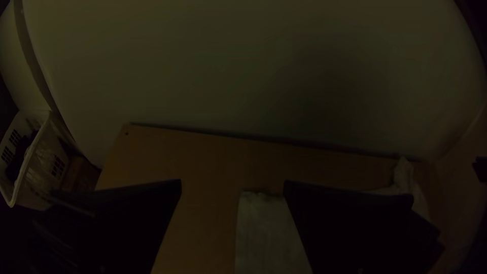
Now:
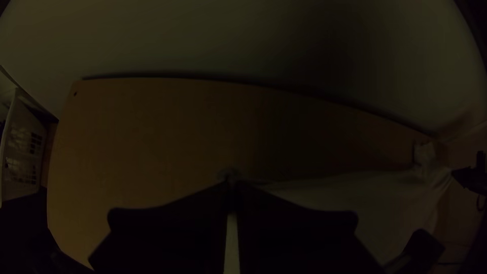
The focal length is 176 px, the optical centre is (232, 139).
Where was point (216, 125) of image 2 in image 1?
[237, 164]
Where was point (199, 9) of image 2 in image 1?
[228, 92]
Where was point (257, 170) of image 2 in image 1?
[263, 192]
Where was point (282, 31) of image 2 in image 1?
[276, 105]
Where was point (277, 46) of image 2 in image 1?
[274, 115]
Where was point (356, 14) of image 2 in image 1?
[321, 87]
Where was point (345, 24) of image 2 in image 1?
[314, 95]
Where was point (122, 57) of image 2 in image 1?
[170, 114]
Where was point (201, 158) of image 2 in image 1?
[227, 184]
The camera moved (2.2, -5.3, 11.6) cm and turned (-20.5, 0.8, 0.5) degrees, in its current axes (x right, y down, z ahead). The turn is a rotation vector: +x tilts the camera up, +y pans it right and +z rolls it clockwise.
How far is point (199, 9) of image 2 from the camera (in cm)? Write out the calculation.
Match in image 1: (228, 92)
Lens distortion: too large to triangulate
Estimated depth ≈ 14.1 cm
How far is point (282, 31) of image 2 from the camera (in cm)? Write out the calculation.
Match in image 1: (276, 105)
Lens distortion: too large to triangulate
Estimated depth ≈ 16.2 cm
